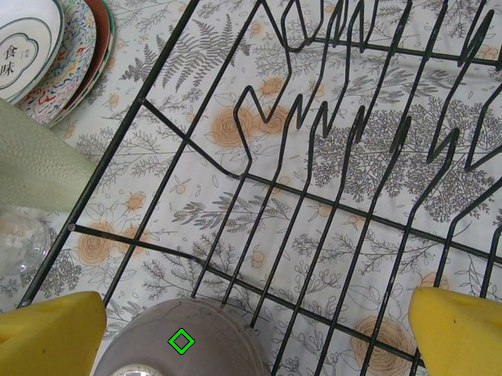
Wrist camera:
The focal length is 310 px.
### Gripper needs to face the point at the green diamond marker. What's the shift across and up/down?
4.1 cm left and 7.7 cm down

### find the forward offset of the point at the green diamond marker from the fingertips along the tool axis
4.8 cm

